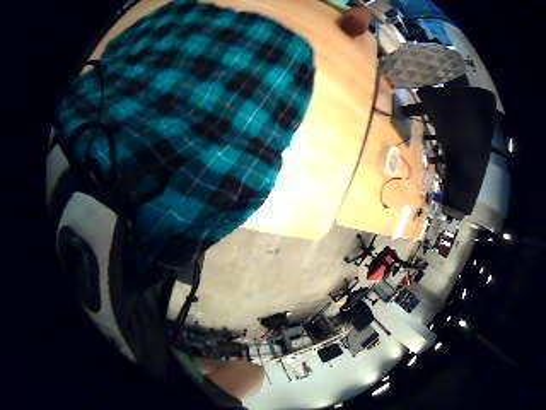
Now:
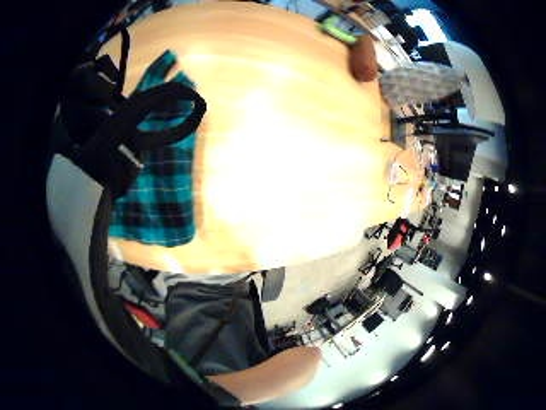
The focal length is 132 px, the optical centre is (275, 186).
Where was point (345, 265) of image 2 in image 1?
[315, 286]
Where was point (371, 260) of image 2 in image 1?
[345, 288]
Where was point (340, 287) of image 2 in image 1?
[304, 308]
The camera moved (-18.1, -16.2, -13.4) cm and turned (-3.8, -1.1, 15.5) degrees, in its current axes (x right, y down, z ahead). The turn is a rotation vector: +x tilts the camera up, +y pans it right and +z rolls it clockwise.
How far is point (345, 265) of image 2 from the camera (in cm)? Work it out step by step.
In image 1: (315, 286)
Lens distortion: too large to triangulate
Depth ≈ 184.1 cm
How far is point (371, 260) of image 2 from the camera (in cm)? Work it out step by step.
In image 1: (345, 288)
Lens distortion: too large to triangulate
Depth ≈ 209.5 cm
